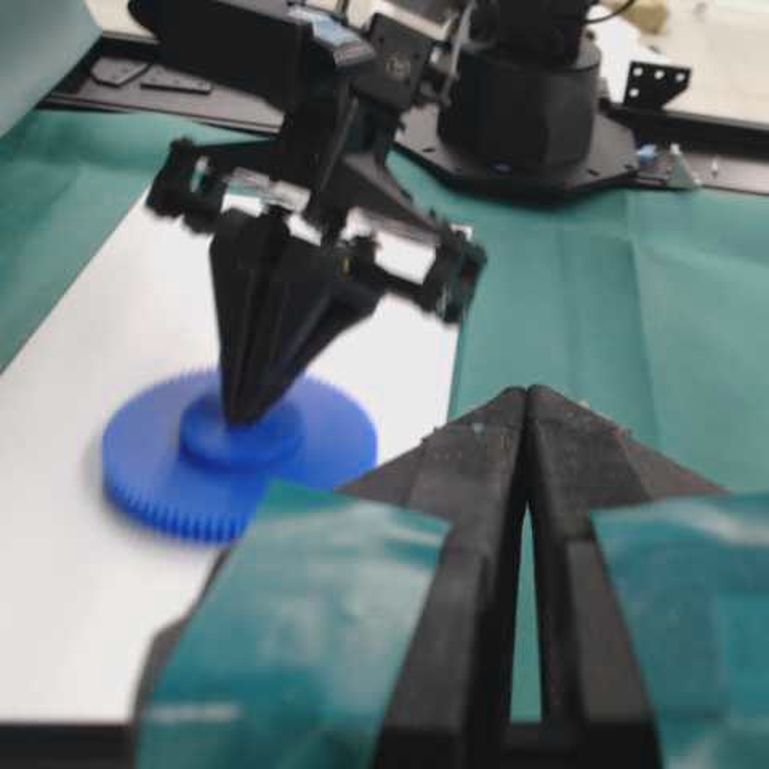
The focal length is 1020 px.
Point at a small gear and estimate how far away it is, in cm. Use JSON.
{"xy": [186, 473], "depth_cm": 44.6}
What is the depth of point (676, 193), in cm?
82.7
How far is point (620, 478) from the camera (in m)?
0.108
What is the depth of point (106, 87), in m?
0.891
